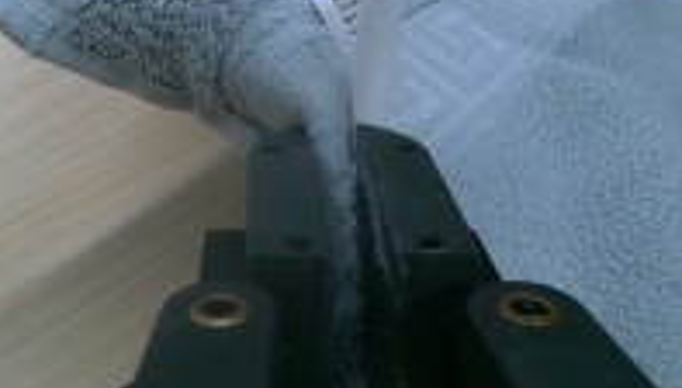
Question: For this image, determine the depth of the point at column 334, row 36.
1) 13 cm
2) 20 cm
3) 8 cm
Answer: 1

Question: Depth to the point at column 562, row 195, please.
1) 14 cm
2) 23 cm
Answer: 2

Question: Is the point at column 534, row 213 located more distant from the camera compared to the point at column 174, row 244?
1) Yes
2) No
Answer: 1

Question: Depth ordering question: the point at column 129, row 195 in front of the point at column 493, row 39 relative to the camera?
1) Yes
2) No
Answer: 1

